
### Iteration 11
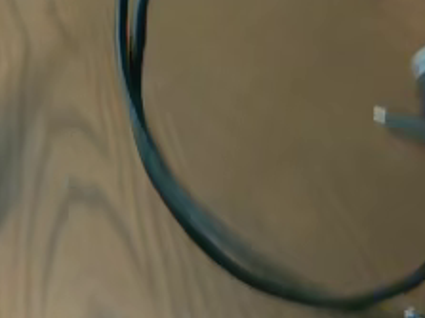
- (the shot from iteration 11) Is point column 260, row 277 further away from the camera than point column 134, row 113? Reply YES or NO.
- NO
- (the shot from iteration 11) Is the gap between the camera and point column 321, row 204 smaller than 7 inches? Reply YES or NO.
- NO

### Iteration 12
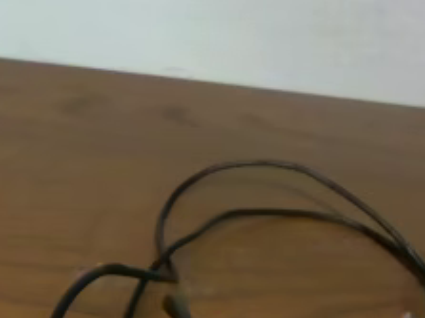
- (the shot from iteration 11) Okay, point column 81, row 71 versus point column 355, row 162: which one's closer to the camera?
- point column 355, row 162
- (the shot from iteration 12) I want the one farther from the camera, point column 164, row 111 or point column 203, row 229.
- point column 164, row 111
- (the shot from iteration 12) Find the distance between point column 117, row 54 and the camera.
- about 23 inches
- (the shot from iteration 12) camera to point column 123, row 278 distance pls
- about 14 inches
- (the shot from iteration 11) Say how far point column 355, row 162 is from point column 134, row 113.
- about 7 inches
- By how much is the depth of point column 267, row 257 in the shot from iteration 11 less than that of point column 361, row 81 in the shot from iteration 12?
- 14 inches
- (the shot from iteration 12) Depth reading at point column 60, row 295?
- about 13 inches
